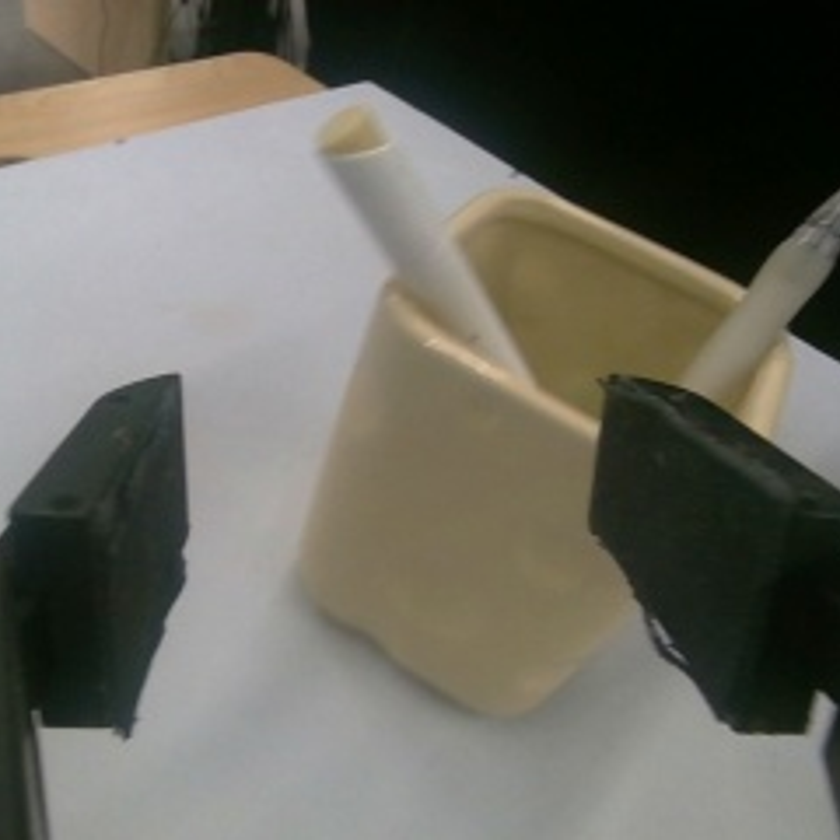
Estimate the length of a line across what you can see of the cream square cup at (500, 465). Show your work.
Real span: about 13.0 cm
Edges: (426, 682), (586, 215)
Apparent span = sqrt((586 - 426)^2 + (682 - 215)^2) = 494 px
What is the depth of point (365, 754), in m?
0.201
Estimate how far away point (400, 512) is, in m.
0.176
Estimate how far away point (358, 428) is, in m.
0.172
